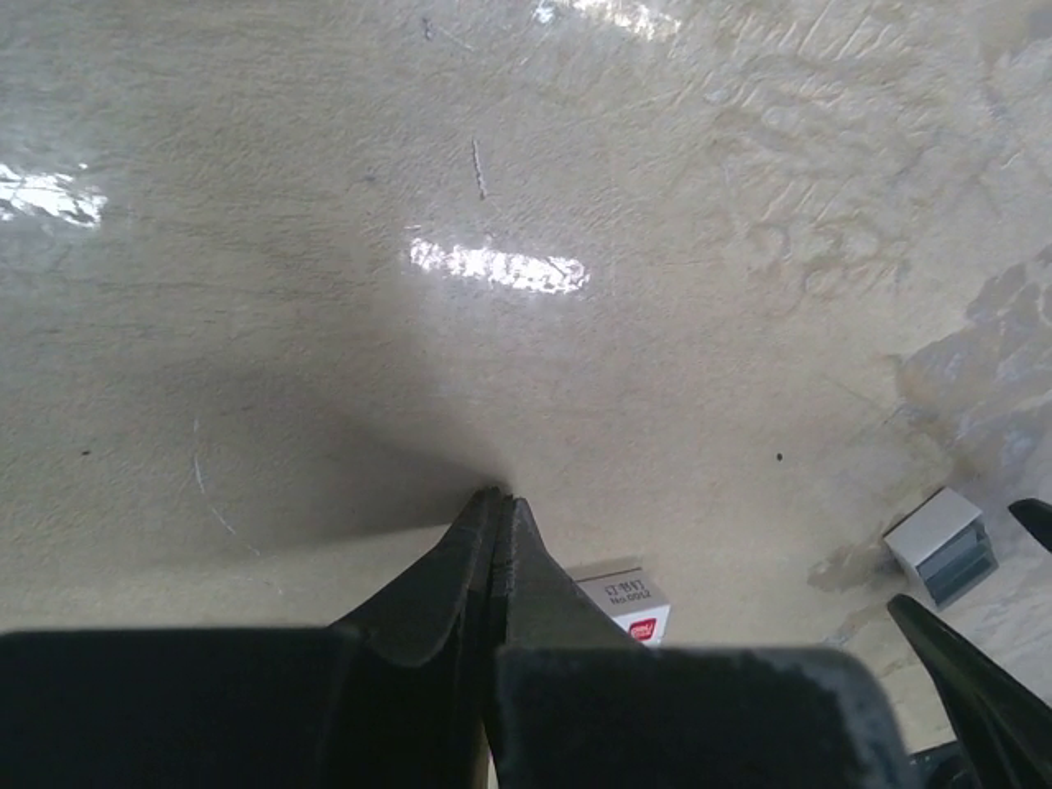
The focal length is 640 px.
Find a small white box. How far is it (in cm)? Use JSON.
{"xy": [627, 595], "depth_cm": 17.6}
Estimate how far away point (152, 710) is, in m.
0.030
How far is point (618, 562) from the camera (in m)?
0.182
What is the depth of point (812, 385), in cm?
17.0
